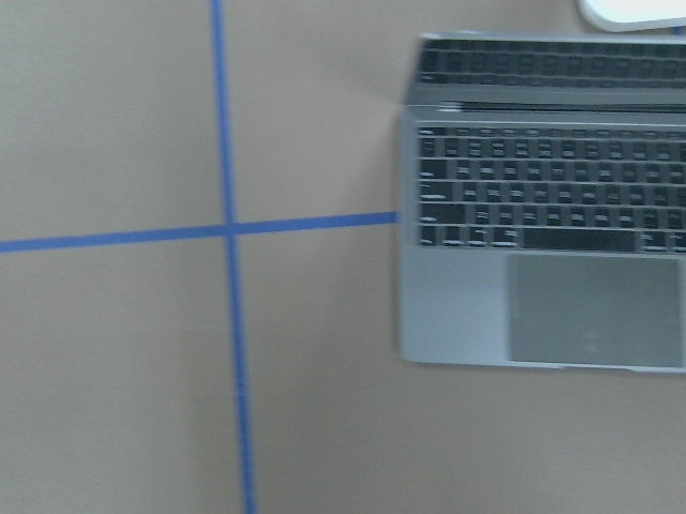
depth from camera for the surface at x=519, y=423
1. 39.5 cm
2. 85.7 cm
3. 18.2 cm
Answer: 1
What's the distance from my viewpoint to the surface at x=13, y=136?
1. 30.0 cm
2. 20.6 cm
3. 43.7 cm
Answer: 3
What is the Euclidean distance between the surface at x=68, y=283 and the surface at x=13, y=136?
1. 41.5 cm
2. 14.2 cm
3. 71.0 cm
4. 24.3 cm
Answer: 2
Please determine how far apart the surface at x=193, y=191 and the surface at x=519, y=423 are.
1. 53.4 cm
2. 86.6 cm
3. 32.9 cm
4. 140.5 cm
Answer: 3
